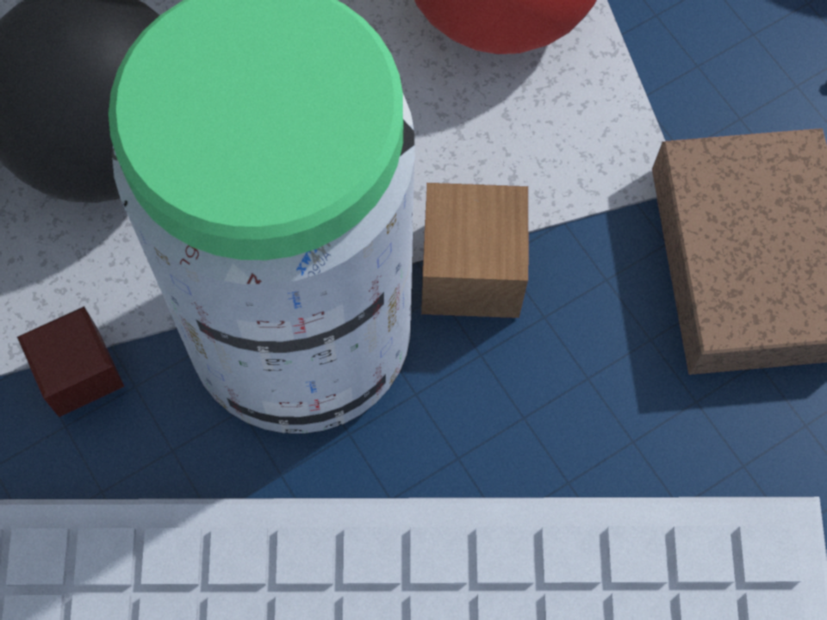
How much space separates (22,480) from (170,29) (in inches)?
6.75

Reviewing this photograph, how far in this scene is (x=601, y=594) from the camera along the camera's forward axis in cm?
37.7

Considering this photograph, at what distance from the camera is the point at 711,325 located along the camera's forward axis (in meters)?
0.402

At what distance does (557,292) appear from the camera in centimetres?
42.9

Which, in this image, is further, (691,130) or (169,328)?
(691,130)

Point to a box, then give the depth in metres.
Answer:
[747,247], 0.411 metres

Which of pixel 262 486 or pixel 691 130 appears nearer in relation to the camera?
pixel 262 486

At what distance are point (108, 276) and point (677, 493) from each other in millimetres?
191

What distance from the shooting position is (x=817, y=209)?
41.6 centimetres

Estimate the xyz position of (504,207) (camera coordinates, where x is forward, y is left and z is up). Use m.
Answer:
(0.404, -0.027, 0.031)

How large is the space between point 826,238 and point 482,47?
124 mm

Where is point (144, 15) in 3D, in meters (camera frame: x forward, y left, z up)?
(0.398, 0.080, 0.088)

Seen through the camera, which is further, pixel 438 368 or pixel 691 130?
pixel 691 130

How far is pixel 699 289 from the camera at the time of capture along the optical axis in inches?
15.98

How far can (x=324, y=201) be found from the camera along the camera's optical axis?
27.8 centimetres

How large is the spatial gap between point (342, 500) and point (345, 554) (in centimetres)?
1.7

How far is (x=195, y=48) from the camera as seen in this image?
0.291 meters

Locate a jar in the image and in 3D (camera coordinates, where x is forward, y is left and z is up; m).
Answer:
(273, 201), at (0.278, 0.029, 0.023)

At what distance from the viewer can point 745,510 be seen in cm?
38.9
